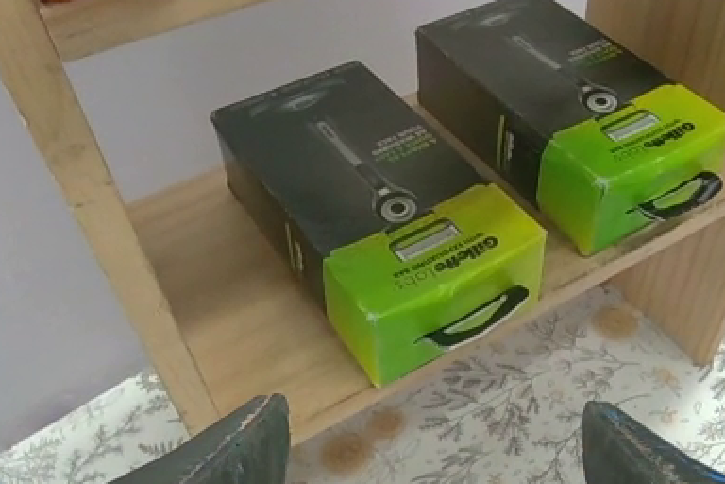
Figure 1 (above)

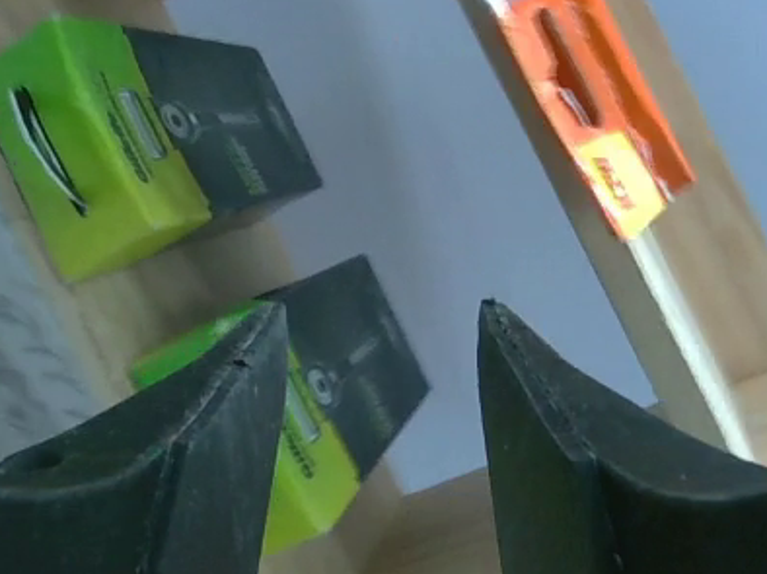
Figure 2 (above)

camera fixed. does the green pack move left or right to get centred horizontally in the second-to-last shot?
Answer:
Left.
